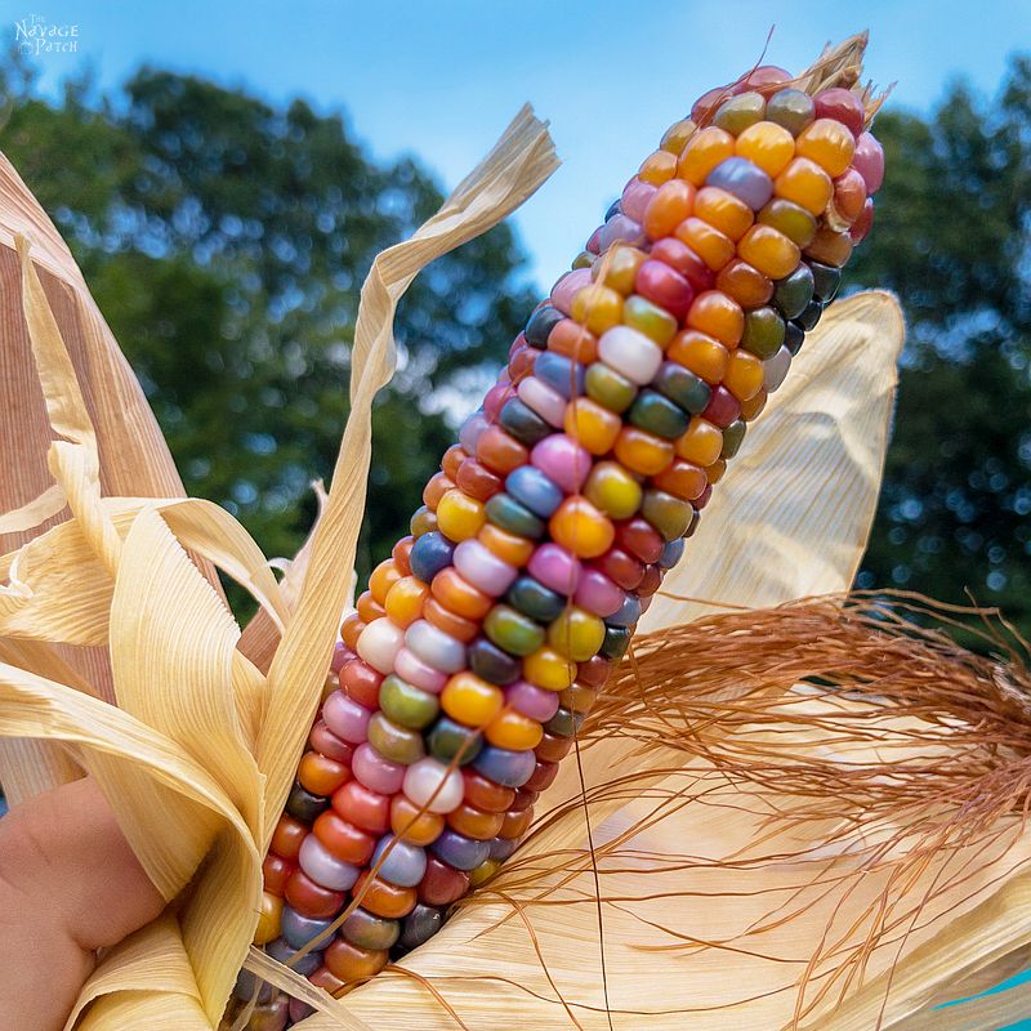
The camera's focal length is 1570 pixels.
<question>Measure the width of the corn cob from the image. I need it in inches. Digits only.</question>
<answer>1.3</answer>
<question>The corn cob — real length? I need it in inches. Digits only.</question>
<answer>6.0</answer>
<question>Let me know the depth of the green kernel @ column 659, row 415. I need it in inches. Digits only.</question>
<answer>8.2</answer>
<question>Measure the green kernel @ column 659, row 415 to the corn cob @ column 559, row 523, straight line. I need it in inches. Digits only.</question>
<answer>0.8</answer>
